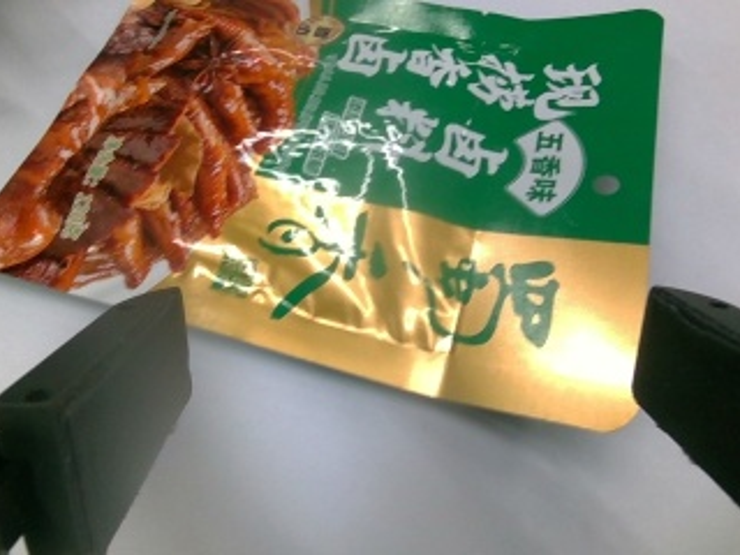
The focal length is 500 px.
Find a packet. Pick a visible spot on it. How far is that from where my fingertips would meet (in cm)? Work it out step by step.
Where the fingertips would meet: pixel (404, 306), depth ≈ 11.2 cm
Packet: pixel (359, 167), depth ≈ 18.0 cm
Ahead = object depth − fingertip depth = 18.0 − 11.2 = 6.8 cm
Right of the fingertips ≈ -1.1 cm
Down from the fingertips ≈ -4.6 cm
Total distance = √(ahead² + right² + down²) = √(6.8² + (-1.1)² + (-4.6)²) = 8.3 cm
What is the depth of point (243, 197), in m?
0.178
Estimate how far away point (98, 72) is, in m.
0.216
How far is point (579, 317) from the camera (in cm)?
14.9
